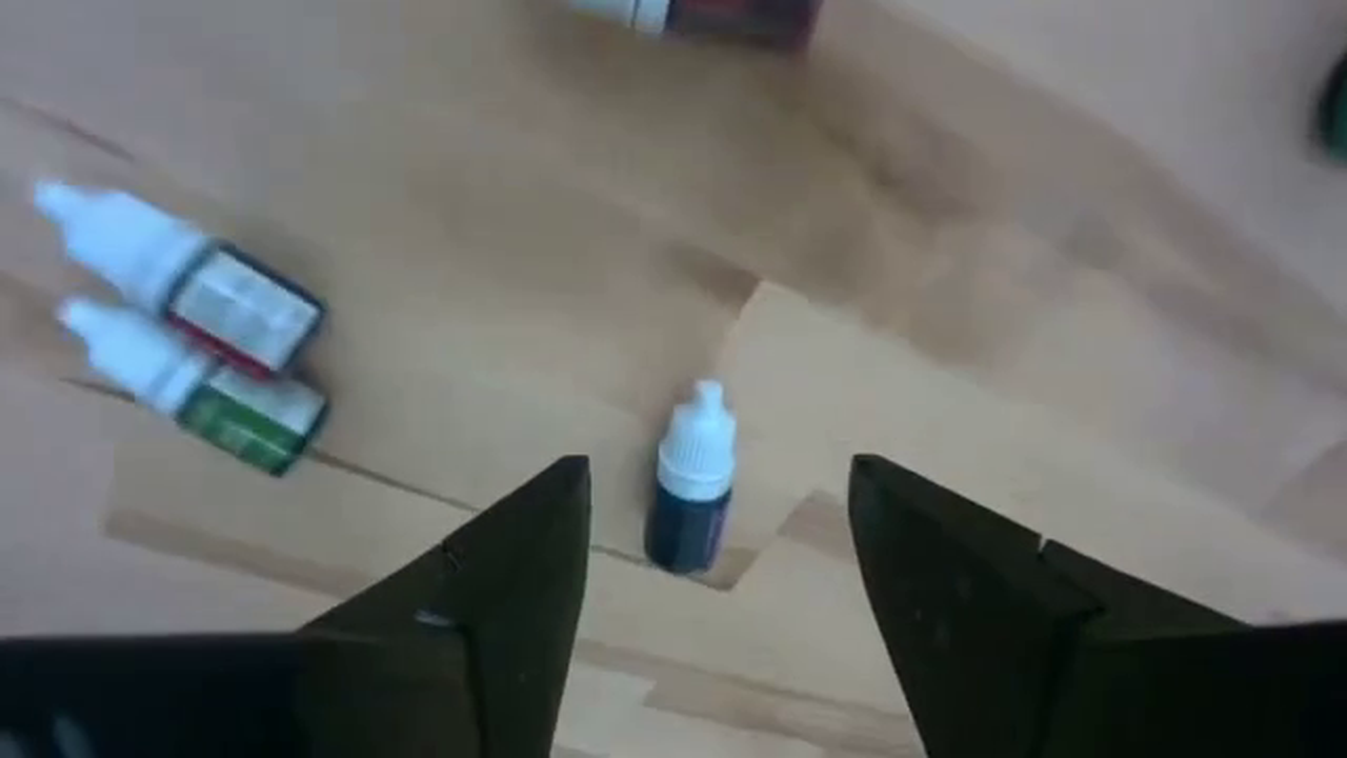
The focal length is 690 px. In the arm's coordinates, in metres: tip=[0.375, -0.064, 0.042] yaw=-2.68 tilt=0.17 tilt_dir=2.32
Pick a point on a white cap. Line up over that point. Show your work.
White cap: at (695, 472)
Where the gripper would land: (706, 344)
Offset right in the image: about -0.002 m
Offset up in the image: about -0.028 m
Image right, in the arm's axes = (cos(yaw), sin(yaw)) = (cos(-2.68), sin(-2.68)) = (-0.895, -0.445)
Image up, in the arm's axes = (-sin(yaw), cos(yaw)) = (0.445, -0.895)
Move = offset right * image right + offset up * image up = -0.002 * (-0.895, -0.445) + (-0.028) * (0.445, -0.895) = (-0.011, 0.026) m
Target = tip + move = (0.375, -0.064) + (-0.011, 0.026) = (0.364, -0.038) m
Distance to move = sqrt((-0.011)^2 + 0.026^2) = 0.028 m
Lined up before the move (within 0.02 m)? 0.028 >= 0.02, so no
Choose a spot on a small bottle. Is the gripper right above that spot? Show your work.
Small bottle: at (255, 417)
Where the gripper would land: (706, 344)
Offset right in the image: about -0.092 m
Offset up in the image: about -0.006 m
Image right, in the arm's axes = (cos(yaw), sin(yaw)) = (cos(-2.68), sin(-2.68)) = (-0.895, -0.445)
Image up, in the arm's axes = (-sin(yaw), cos(yaw)) = (0.445, -0.895)
Move = offset right * image right + offset up * image up = -0.092 * (-0.895, -0.445) + (-0.006) * (0.445, -0.895) = (0.080, 0.046) m
Target = tip + move = (0.375, -0.064) + (0.080, 0.046) = (0.455, -0.018) m
Distance to move = sqrt(0.080^2 + 0.046^2) = 0.092 m
Lined up (within 0.02 m)? 0.092 >= 0.02, so no
